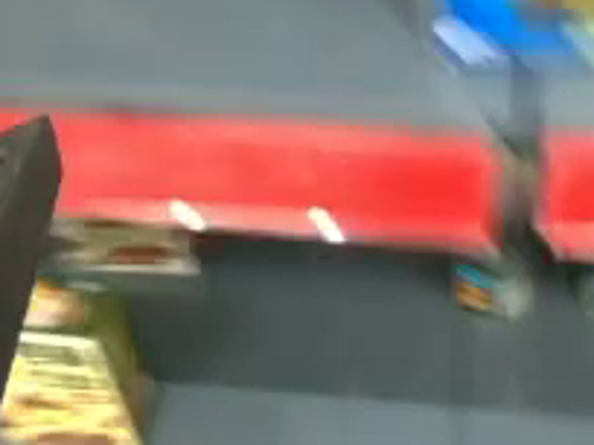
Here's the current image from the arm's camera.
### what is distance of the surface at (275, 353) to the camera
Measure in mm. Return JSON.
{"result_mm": 732}

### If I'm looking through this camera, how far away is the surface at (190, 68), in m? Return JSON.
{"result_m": 0.370}

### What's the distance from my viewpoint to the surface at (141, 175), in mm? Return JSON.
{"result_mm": 373}

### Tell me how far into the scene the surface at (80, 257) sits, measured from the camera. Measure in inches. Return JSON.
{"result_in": 30.6}

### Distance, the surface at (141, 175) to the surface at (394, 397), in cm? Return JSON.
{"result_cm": 38.0}

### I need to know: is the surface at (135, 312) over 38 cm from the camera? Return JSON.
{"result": true}

